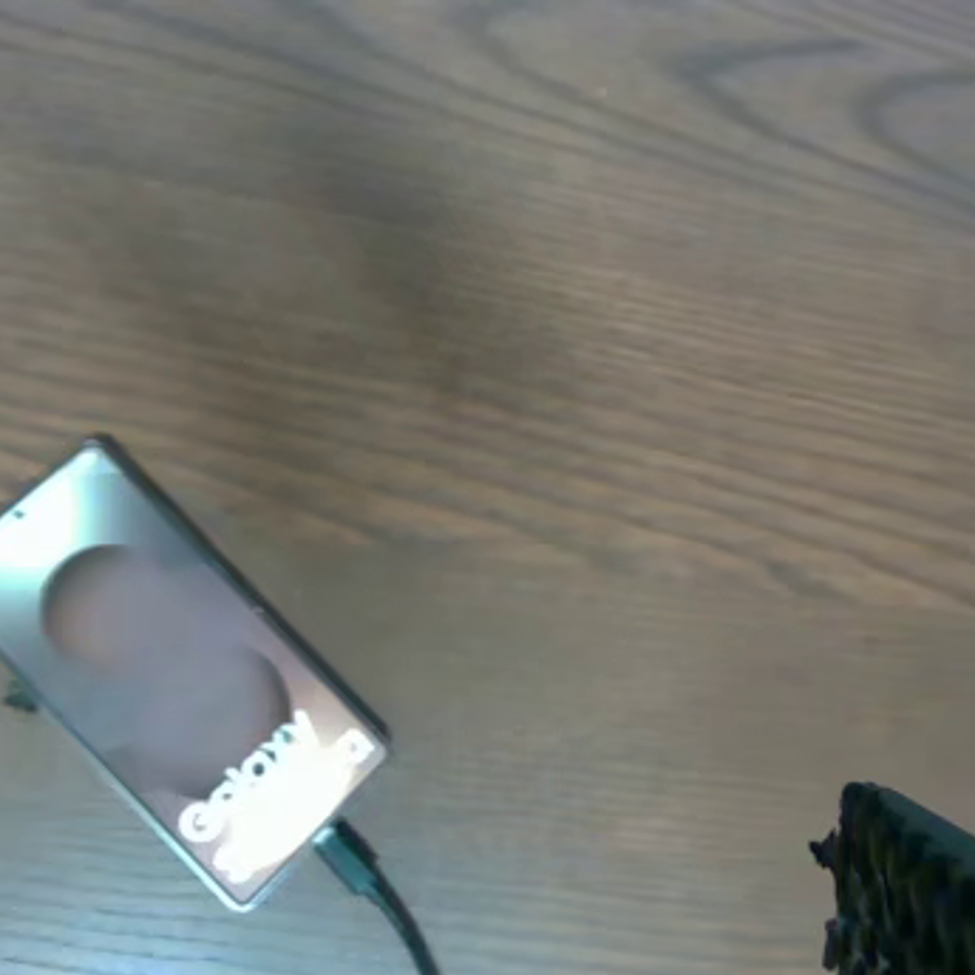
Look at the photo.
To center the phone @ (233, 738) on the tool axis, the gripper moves 72 mm left and 149 mm down.
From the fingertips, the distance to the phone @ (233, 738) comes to 254 mm.
